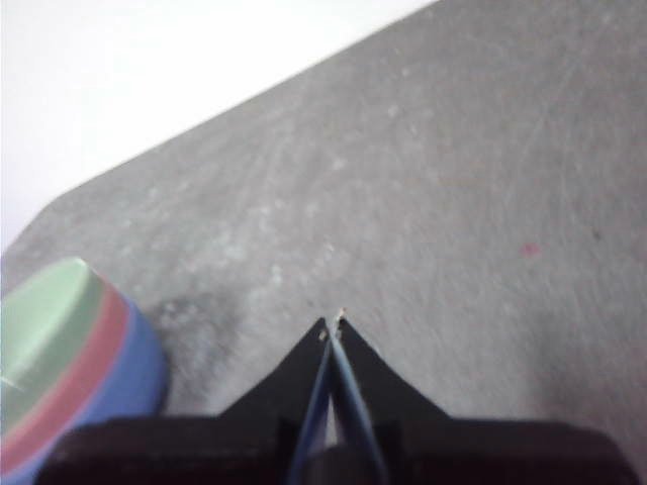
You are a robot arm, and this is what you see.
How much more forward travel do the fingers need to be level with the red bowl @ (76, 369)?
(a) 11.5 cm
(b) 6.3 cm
(a) 11.5 cm
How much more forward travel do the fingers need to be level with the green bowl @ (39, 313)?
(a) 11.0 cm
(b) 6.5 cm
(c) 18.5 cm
(c) 18.5 cm
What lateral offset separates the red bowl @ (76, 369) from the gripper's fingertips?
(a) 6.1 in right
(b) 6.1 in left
(b) 6.1 in left
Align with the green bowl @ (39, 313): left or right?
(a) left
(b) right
(a) left
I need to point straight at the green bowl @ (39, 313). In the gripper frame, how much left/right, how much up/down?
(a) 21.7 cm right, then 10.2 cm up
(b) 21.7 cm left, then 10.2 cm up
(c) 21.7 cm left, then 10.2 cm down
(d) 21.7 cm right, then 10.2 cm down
(c) 21.7 cm left, then 10.2 cm down
